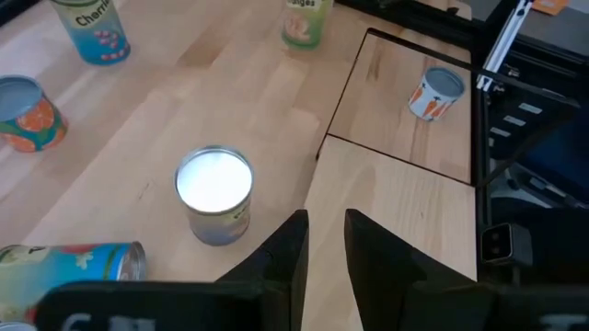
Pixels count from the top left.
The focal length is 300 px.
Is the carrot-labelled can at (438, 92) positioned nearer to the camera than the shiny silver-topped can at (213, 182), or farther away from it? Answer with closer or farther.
farther
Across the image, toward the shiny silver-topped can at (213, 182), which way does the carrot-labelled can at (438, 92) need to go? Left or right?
left
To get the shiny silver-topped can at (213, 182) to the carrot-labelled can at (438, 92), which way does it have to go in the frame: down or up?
up
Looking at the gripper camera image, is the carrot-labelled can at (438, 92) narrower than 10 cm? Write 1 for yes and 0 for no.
1
